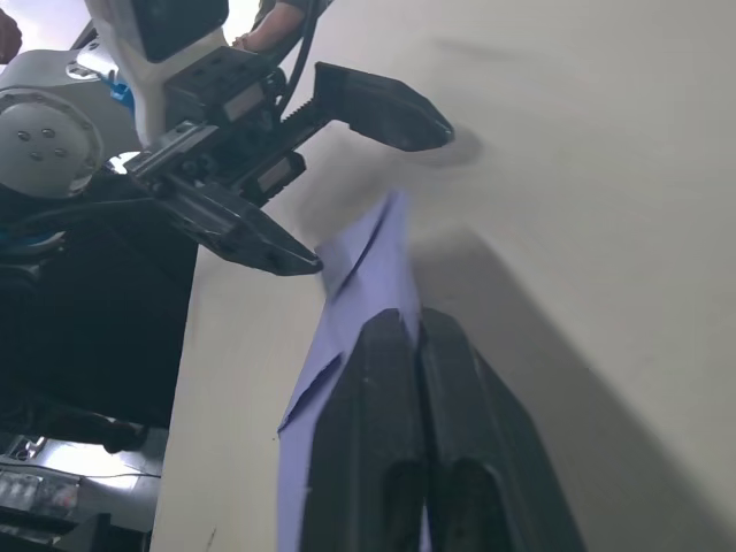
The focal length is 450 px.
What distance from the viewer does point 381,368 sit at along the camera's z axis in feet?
0.229

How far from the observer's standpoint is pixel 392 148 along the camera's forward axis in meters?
0.230

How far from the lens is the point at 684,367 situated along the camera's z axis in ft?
0.316

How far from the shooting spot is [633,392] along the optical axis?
0.327 feet

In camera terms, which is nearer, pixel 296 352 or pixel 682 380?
pixel 682 380

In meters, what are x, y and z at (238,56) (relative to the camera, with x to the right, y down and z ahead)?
(-0.052, -0.086, 0.178)

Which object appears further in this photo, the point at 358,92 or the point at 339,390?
the point at 358,92

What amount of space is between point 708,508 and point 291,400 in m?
0.124

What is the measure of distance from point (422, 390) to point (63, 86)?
242 millimetres

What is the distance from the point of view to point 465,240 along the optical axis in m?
0.158

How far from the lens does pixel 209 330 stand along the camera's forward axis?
10.00 inches

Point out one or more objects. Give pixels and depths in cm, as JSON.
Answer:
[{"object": "paper", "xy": [344, 299], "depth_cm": 16.9}]

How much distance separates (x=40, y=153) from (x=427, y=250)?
206 mm

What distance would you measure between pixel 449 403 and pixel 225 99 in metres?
0.153

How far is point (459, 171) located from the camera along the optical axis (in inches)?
7.26

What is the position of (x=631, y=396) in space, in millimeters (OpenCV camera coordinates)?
(59, 28, 99)

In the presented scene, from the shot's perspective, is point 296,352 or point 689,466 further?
point 296,352

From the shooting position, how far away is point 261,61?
0.599ft
